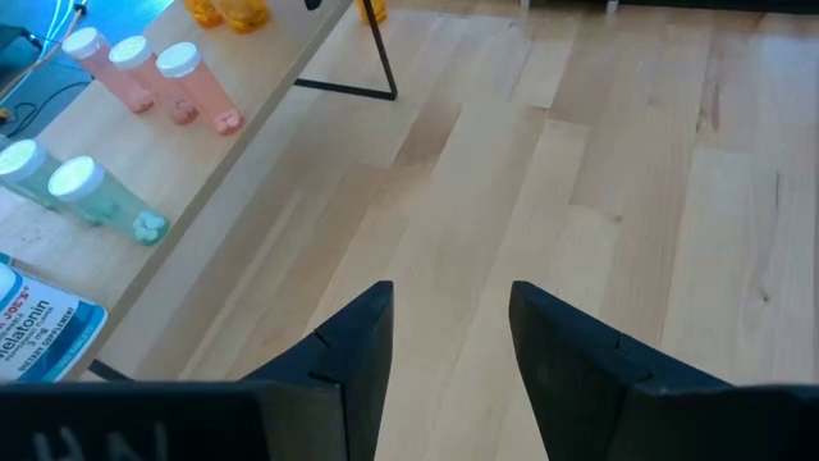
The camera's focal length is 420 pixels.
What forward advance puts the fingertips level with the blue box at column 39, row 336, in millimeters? 84 mm
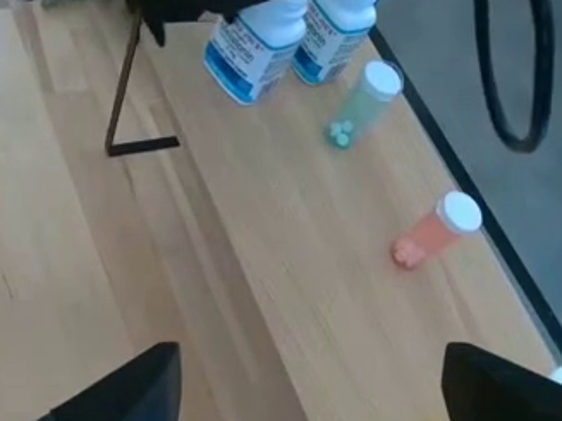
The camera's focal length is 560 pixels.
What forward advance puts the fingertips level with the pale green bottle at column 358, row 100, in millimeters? 281 mm
